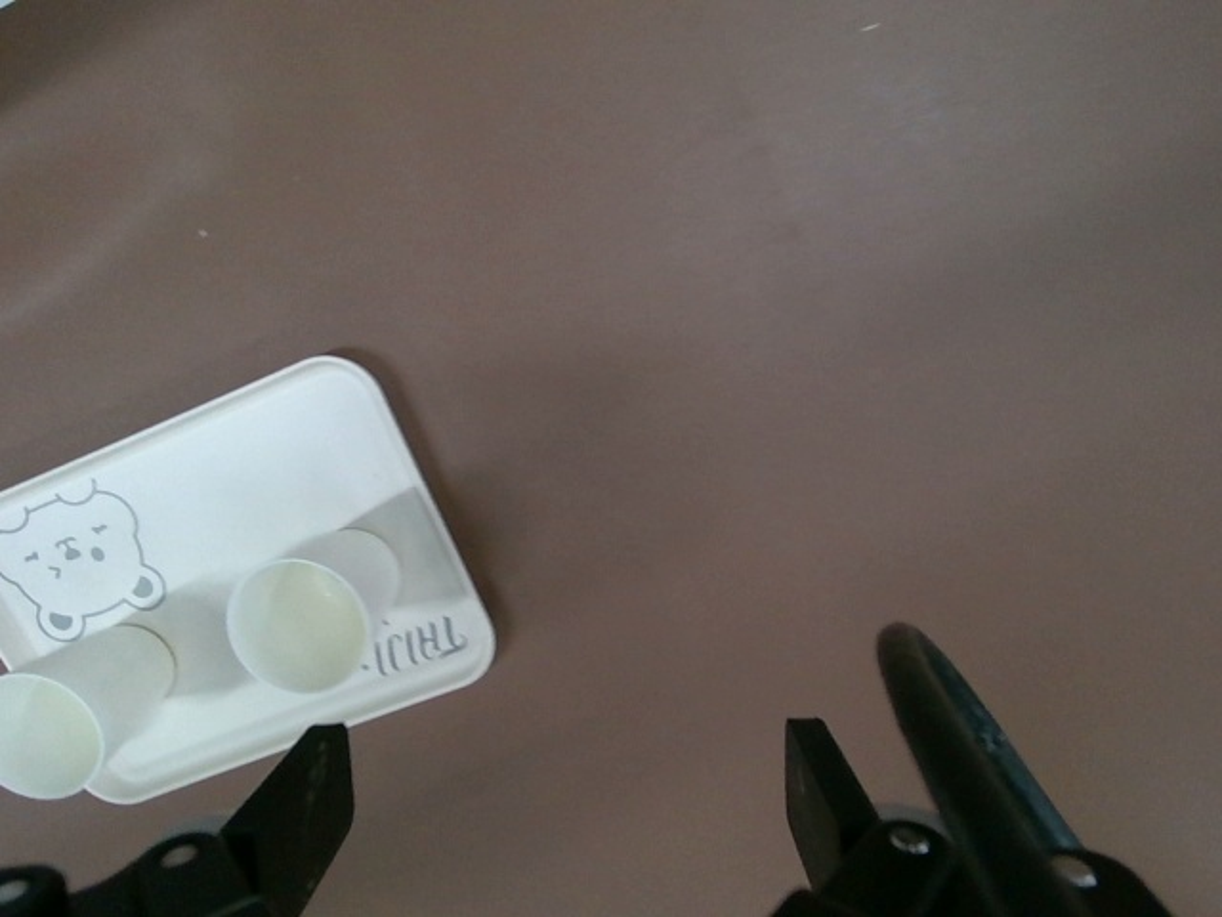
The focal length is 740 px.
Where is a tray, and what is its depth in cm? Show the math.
Pixel: (251, 459)
Edge pixels: (148, 431), (263, 754)
Size in the image = √((263 - 148)² + (754 - 431)²) = 343 px
Actual size ≈ 22.5 cm
Depth = focal length × actual size / size in the image = 740 × 22.5 / 343 = 48.5 cm
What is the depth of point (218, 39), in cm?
39.6
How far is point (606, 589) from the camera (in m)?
0.457
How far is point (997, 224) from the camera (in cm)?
40.1
